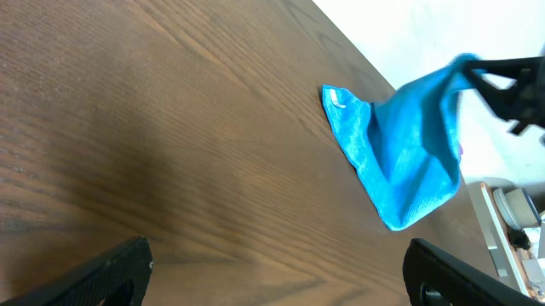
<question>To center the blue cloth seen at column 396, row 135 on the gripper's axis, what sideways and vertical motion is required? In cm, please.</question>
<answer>right: 19.0 centimetres, down: 9.2 centimetres</answer>
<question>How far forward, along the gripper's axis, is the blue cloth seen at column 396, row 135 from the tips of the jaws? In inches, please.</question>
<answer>13.0 inches</answer>
